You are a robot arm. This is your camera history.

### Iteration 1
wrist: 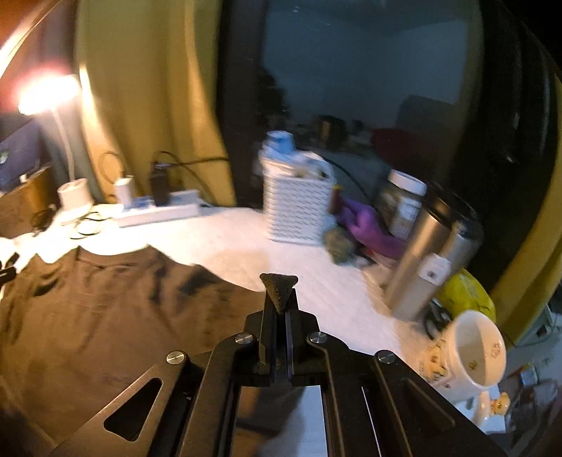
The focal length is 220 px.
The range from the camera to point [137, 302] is 225mm.

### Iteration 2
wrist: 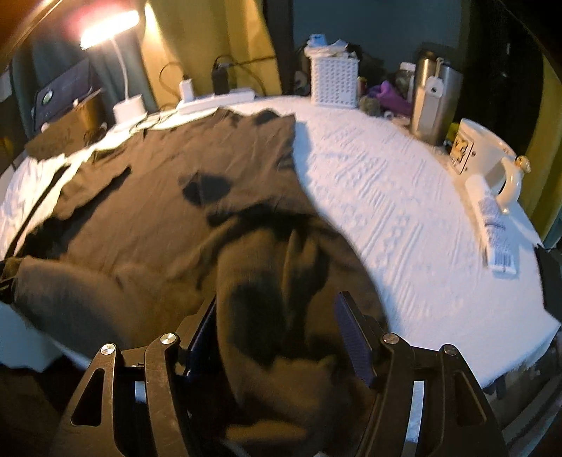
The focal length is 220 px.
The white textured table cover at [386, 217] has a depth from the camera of 176mm.
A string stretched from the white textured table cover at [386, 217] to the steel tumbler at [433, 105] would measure 231mm.

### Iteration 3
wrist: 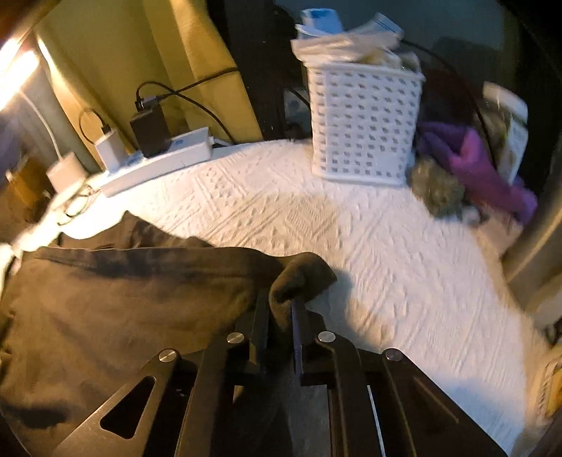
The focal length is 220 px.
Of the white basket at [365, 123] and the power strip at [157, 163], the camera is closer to the white basket.

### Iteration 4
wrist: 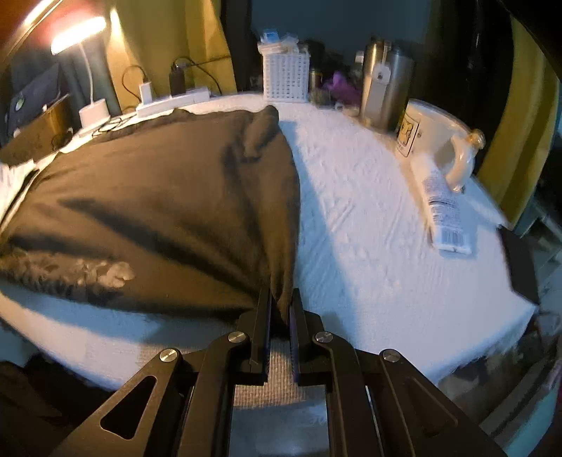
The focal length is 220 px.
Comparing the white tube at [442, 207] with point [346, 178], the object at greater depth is point [346, 178].
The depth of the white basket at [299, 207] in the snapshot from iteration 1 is 311mm.
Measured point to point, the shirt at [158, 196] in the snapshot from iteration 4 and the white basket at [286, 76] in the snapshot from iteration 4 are 364mm apart.
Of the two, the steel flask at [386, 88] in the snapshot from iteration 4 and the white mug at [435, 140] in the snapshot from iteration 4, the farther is the steel flask.
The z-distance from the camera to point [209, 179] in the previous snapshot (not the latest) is 230mm.
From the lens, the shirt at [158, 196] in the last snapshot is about 179mm away.
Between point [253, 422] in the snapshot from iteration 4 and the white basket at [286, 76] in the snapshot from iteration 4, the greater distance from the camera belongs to the white basket at [286, 76] in the snapshot from iteration 4.
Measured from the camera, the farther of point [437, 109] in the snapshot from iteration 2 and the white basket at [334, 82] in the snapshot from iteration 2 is the white basket at [334, 82] in the snapshot from iteration 2.
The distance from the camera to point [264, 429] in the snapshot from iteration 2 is 79mm.
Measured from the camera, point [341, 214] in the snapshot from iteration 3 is 172mm away.
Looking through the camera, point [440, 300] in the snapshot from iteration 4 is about 126mm away.
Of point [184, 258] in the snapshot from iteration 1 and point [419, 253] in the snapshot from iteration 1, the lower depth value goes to point [419, 253] in the snapshot from iteration 1.
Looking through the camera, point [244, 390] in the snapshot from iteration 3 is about 90mm away.
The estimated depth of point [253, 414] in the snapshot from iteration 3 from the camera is 84mm.
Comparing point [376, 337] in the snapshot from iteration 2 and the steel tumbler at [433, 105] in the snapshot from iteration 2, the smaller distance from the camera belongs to point [376, 337] in the snapshot from iteration 2.
